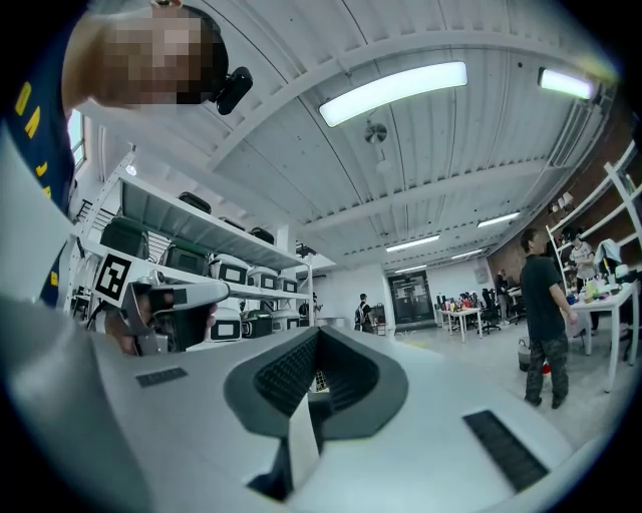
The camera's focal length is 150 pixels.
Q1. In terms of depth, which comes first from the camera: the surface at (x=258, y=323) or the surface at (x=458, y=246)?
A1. surface at (x=258, y=323)

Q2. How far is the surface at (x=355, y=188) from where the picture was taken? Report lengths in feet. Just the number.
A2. 7.1

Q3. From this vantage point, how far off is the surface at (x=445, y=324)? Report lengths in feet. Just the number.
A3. 14.1

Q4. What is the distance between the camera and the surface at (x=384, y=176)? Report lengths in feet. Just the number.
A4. 6.2

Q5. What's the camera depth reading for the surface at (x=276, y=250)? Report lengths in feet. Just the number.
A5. 4.9

